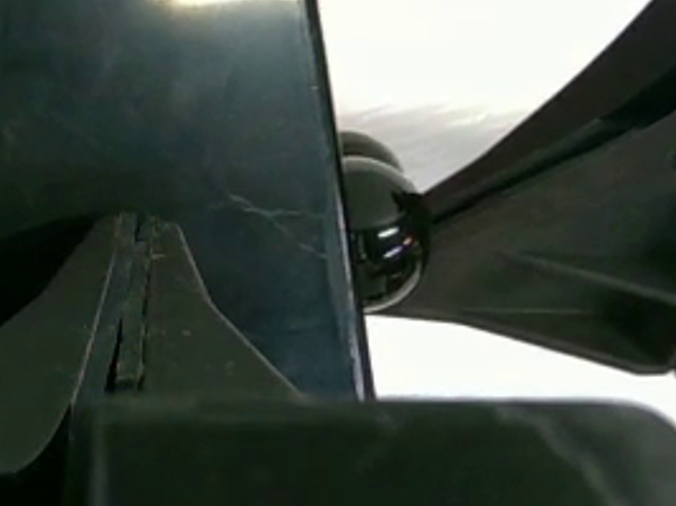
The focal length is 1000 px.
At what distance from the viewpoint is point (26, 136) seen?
0.140 metres

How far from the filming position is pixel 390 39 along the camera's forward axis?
361 mm

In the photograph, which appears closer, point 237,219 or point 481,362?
point 237,219

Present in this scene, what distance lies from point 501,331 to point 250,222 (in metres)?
0.103

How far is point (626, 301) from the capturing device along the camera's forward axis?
25.0 cm

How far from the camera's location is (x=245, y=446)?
0.034 metres

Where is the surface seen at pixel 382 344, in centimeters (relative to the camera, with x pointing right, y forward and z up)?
(1.5, 38.0, -3.3)

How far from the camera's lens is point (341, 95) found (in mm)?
357

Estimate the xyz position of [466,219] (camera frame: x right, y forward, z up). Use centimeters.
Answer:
(2.8, 22.9, 0.8)

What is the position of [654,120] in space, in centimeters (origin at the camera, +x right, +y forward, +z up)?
(6.8, 22.9, 3.0)

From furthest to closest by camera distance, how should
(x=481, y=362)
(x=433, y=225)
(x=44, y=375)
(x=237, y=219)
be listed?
(x=481, y=362) → (x=433, y=225) → (x=237, y=219) → (x=44, y=375)

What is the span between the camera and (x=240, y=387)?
0.282 feet

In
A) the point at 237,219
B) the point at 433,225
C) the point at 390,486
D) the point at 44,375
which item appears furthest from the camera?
the point at 433,225

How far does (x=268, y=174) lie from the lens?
0.156 metres

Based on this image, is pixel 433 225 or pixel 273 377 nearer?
pixel 273 377

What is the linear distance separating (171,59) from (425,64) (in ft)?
0.765

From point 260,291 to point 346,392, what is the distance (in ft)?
0.076

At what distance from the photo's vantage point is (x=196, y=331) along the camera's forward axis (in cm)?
10.0

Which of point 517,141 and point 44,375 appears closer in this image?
point 44,375

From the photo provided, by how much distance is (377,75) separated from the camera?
1.186 feet

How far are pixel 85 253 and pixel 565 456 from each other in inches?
3.94

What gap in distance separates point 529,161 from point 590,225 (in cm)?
1.9

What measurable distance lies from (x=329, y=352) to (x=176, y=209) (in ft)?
0.114
